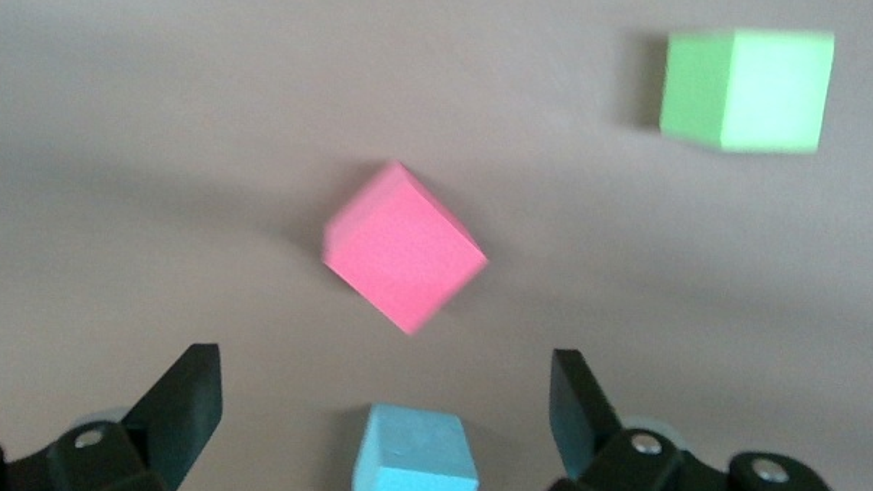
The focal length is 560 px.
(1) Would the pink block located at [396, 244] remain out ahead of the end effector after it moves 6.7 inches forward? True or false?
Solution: False.
